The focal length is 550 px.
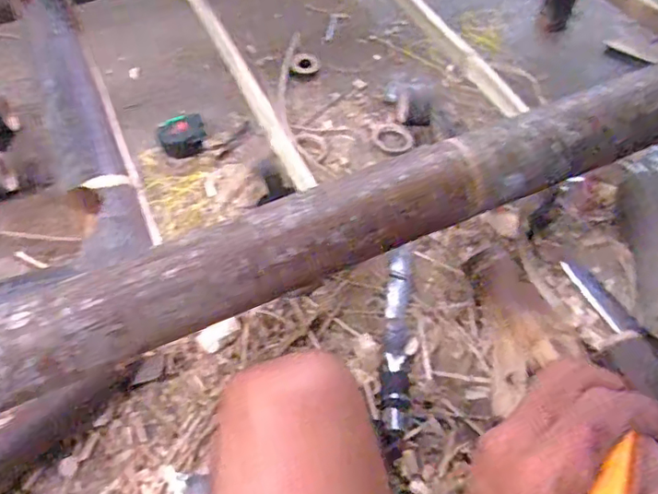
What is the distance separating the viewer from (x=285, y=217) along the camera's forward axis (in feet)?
1.432

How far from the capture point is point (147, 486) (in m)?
0.678

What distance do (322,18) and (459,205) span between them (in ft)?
2.796

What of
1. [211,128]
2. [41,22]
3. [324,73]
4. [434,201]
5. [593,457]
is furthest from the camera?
[324,73]

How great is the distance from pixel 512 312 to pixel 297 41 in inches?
29.84

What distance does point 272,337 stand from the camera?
2.498 feet

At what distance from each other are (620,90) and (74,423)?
3.568 ft

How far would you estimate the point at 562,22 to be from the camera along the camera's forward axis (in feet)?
3.782

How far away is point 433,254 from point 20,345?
1.961ft

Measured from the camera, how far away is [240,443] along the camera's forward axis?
38.3 cm

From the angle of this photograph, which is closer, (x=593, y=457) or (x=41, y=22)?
(x=593, y=457)

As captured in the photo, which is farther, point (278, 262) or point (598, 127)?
point (598, 127)

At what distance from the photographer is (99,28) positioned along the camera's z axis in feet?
3.429

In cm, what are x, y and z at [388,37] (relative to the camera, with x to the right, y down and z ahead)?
(12.4, -43.6, 114.2)

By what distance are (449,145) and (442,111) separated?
0.597m

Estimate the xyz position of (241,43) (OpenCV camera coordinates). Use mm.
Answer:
(-186, -434, 1171)

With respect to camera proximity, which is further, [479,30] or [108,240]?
[479,30]

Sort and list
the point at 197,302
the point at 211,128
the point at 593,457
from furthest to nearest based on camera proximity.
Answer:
1. the point at 211,128
2. the point at 197,302
3. the point at 593,457

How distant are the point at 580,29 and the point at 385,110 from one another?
0.456 metres

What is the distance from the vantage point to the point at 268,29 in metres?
1.191

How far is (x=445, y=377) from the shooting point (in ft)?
2.441

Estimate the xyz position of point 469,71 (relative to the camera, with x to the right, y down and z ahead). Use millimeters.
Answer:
(158, -197, 616)

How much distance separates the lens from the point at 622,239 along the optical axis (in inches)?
33.72
